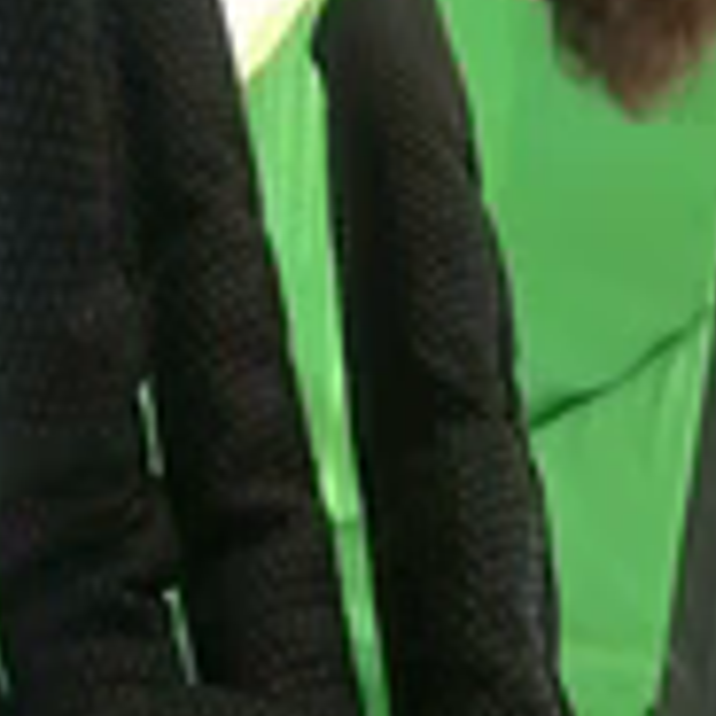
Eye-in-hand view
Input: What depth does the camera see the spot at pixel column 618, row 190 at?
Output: The spot at pixel column 618, row 190 sits about 127.4 centimetres away.
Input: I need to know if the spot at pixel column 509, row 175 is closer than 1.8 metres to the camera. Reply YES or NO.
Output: YES.
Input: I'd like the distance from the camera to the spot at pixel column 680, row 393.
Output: I'd say 133.9 centimetres.
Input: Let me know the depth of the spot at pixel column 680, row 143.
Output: Somewhere near 127.2 centimetres.
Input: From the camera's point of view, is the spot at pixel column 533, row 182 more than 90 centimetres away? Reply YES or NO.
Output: YES.
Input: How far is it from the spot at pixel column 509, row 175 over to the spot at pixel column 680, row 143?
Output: approx 22.5 centimetres
